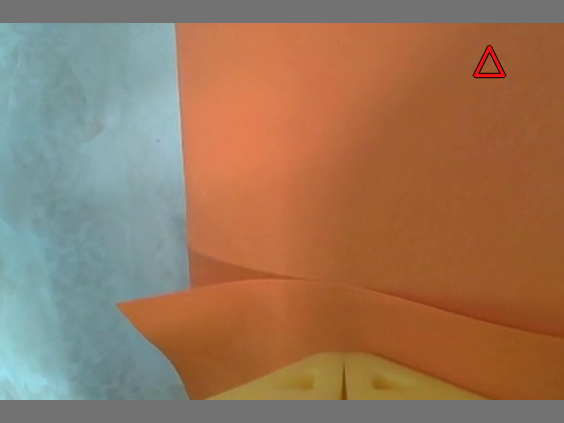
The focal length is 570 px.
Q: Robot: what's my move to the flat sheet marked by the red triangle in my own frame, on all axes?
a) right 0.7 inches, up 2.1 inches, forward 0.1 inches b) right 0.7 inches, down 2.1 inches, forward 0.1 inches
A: a)
